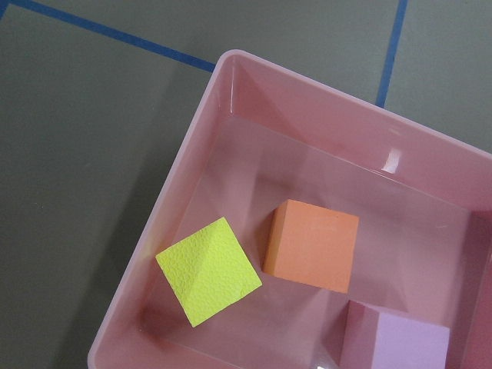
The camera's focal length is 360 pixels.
Input: In terms of the image's left and right, which way does the yellow block at (208, 270) go to reach the orange block at (312, 246)?
A. left
B. right
Output: B.
Input: Does the yellow block at (208, 270) span more than 4 inches in width?
A. Yes
B. No
Output: B.
